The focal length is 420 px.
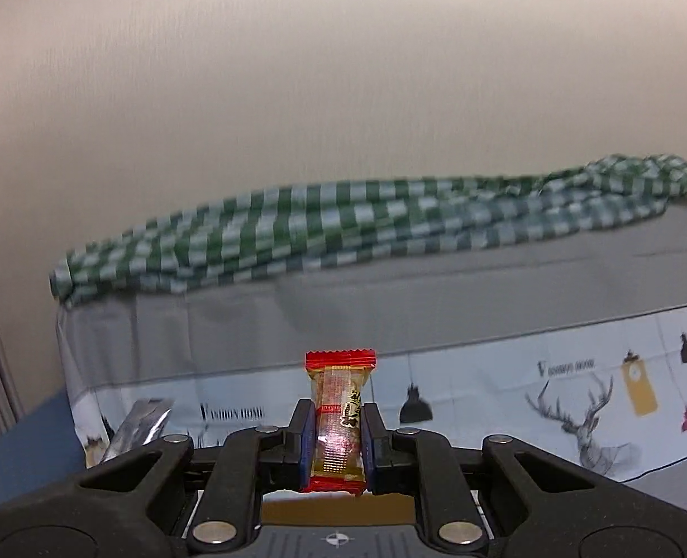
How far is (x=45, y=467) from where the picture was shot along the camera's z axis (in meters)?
0.509

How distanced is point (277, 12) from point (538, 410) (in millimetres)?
980

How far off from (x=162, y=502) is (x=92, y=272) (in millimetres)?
739

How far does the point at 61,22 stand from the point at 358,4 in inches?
29.25

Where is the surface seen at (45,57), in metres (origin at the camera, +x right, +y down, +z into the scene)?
(-0.734, -0.573, 0.731)

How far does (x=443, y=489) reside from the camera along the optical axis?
6.7 cm

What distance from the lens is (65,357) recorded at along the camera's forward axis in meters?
0.649

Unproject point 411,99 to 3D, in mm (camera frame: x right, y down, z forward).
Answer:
(152, -410, 878)

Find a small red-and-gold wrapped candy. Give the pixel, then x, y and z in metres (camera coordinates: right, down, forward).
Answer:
(339, 421), at (-0.001, 0.043, 0.121)

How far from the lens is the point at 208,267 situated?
708 millimetres

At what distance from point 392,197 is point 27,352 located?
0.968m

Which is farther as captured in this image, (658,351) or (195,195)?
(195,195)

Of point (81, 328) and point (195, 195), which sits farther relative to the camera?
point (195, 195)

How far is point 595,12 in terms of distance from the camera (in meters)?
0.906

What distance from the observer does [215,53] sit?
2.623ft

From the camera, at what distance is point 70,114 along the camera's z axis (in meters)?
0.771

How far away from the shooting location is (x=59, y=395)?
2.101 feet
